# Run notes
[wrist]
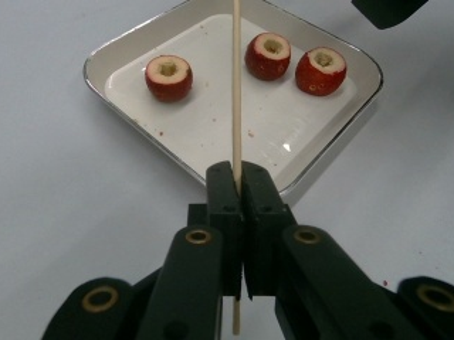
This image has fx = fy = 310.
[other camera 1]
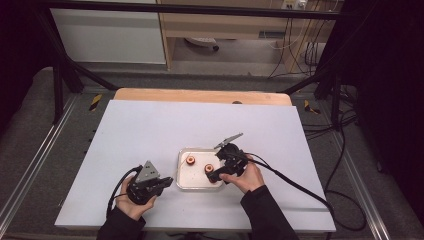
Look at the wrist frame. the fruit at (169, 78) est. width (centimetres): 3
